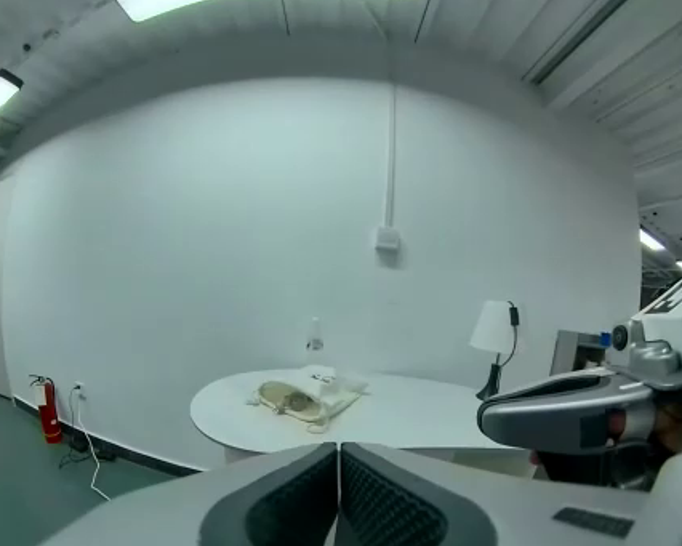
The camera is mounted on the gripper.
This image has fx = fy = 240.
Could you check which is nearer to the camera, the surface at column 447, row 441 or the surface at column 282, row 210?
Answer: The surface at column 447, row 441.
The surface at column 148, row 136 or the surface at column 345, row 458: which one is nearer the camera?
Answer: The surface at column 345, row 458.
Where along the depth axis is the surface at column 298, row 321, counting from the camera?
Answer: 39 inches.
